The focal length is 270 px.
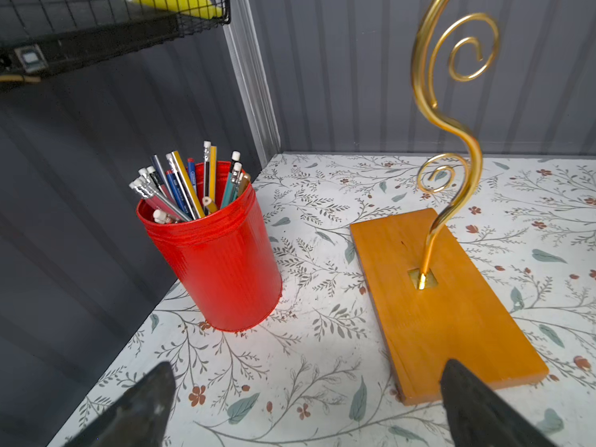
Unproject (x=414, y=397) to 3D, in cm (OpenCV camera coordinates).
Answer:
(9.7, 13.4, 21.9)

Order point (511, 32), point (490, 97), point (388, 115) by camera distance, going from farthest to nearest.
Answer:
1. point (388, 115)
2. point (490, 97)
3. point (511, 32)

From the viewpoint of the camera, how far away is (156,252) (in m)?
0.41

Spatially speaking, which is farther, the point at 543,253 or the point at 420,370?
the point at 543,253

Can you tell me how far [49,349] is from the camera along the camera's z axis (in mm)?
303

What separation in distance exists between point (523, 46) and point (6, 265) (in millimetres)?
699

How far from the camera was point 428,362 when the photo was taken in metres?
0.23

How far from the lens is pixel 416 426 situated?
221 mm

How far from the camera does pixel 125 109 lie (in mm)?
351

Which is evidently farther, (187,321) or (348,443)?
(187,321)

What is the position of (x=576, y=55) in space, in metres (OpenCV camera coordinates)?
(0.412, -0.233, 0.382)

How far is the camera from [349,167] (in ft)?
1.73

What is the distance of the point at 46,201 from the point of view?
288mm

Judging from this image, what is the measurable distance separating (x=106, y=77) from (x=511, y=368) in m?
0.50

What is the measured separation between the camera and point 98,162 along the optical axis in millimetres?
328

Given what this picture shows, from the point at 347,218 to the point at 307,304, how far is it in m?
0.15

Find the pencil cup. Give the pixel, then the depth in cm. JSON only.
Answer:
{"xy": [222, 265], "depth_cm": 25.4}

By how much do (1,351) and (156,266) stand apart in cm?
17.1
